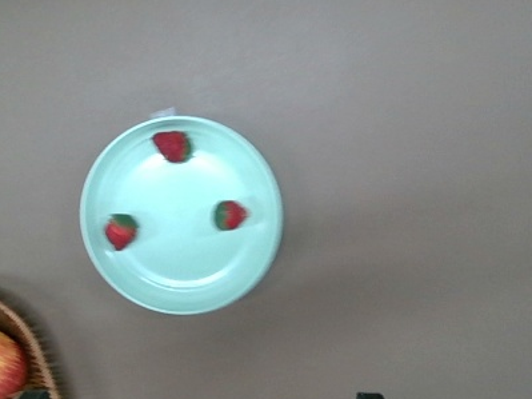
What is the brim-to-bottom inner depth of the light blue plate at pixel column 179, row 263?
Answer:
about 2.0cm
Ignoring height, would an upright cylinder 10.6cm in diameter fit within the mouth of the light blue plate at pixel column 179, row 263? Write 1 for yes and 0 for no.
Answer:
1
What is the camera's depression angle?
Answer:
about 84 deg
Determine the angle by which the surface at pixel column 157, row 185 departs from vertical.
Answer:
about 88 deg
